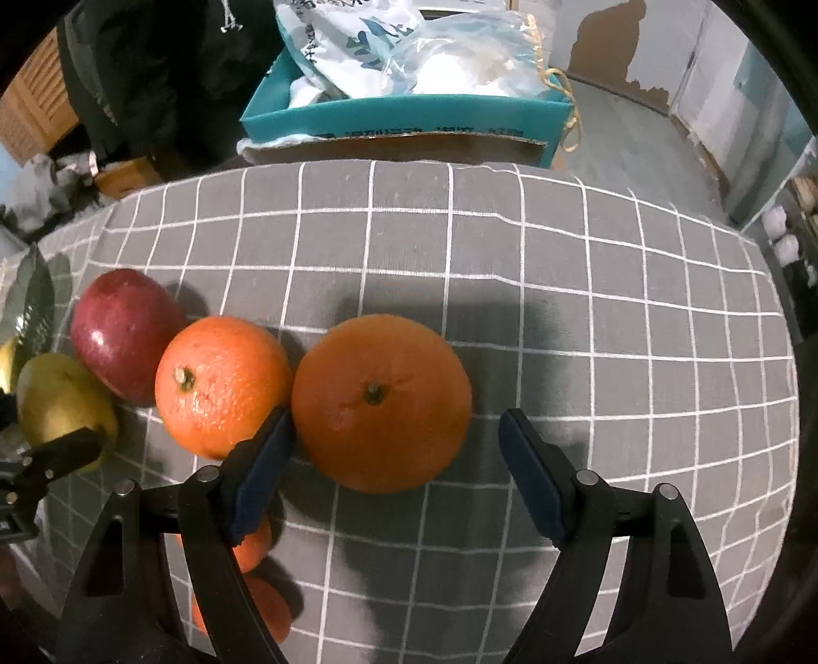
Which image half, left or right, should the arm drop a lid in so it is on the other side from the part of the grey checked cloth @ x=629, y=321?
left

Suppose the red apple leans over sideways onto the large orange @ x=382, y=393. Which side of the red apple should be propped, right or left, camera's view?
right

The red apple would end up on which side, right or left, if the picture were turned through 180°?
right

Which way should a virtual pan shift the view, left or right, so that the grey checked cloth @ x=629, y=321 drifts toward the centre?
right

